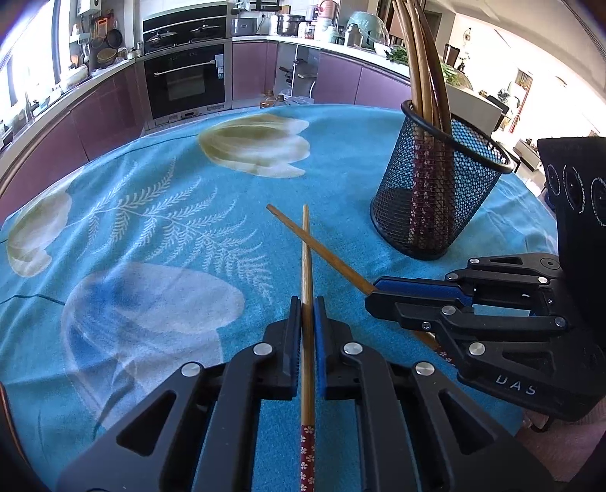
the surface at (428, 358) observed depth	0.120 meters
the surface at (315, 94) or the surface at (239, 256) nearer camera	the surface at (239, 256)
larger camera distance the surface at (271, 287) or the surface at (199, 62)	the surface at (199, 62)
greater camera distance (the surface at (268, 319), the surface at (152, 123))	the surface at (152, 123)
